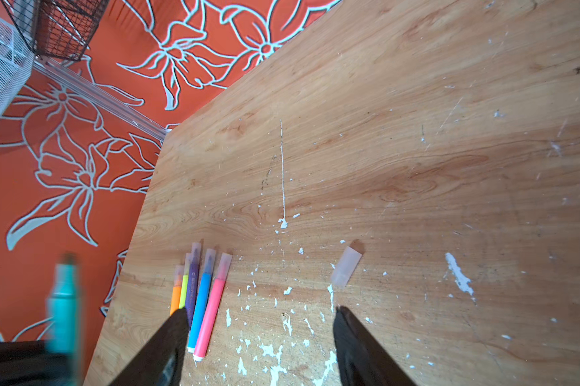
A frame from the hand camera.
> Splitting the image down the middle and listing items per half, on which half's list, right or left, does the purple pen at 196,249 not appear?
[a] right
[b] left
[a]
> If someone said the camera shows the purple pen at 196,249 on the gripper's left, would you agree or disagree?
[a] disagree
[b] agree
[b]
